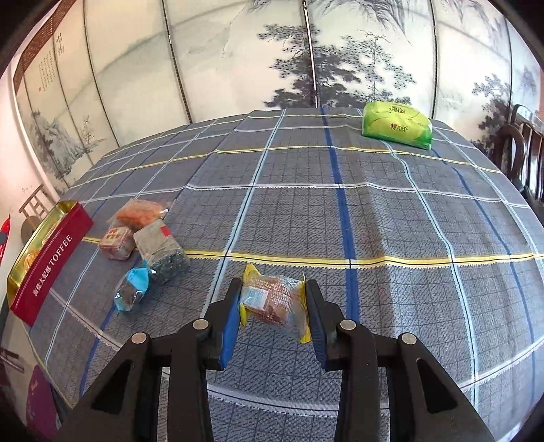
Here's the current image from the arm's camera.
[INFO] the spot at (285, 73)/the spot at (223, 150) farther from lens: the spot at (285, 73)
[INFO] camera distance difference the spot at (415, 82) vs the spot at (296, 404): 38.8 centimetres
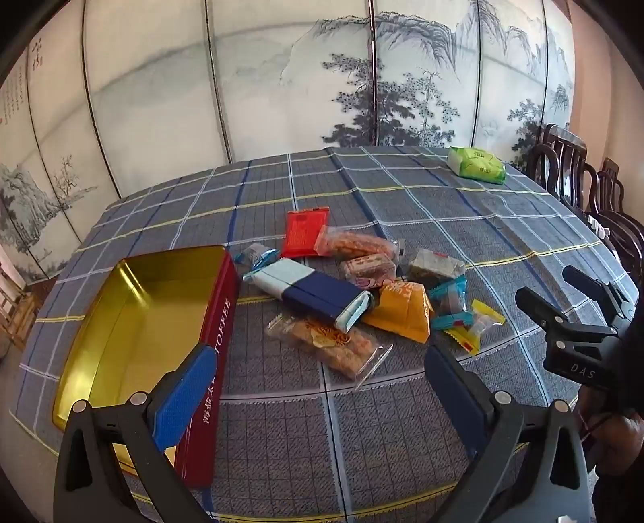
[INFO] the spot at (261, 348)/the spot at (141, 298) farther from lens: the spot at (141, 298)
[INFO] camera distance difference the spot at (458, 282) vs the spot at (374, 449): 7.5 centimetres
